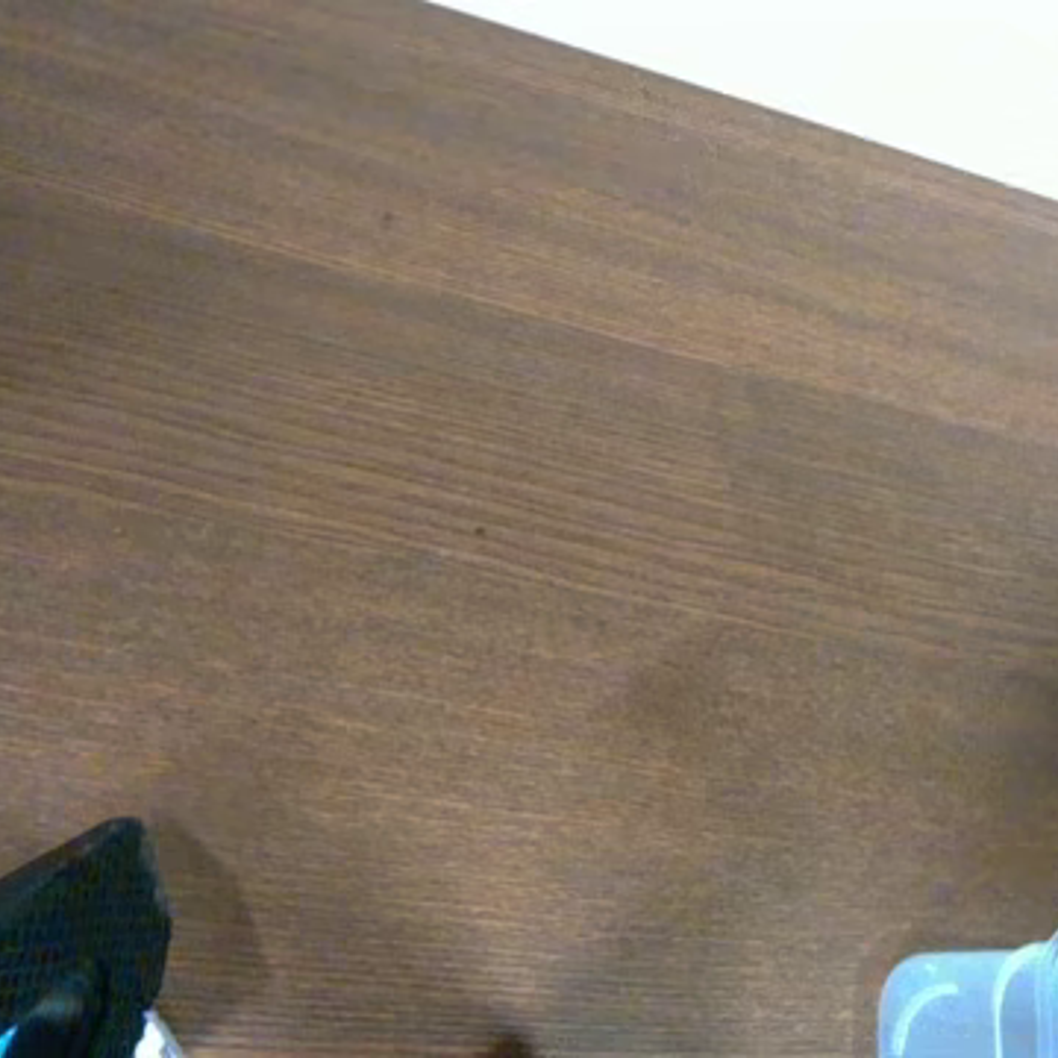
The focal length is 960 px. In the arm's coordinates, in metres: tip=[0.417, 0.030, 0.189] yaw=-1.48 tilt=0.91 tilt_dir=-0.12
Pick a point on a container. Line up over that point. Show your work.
Container: at (971, 1003)
Where the gripper would land: (440, 928)
Error right in the image ≈ 0.172 m
Error up in the image ≈ -0.020 m
Image right, in the arm's axes = (cos(yaw), sin(yaw)) = (cos(-1.48), sin(-1.48)) = (0.091, -0.996)
Image up, in the arm's axes = (-sin(yaw), cos(yaw)) = (0.996, 0.091)
Move = error right × image right + error up × image up = 0.172 × (0.091, -0.996) + (-0.020) × (0.996, 0.091) = (-0.004, -0.173) m
Goal = tip + move = (0.417, 0.030) + (-0.004, -0.173) = (0.413, -0.143) m
Distance to move = √((-0.004)² + (-0.173)²) = 0.173 m
Lined up before the move (within 0.02 m)? 0.173 ≥ 0.02, so no
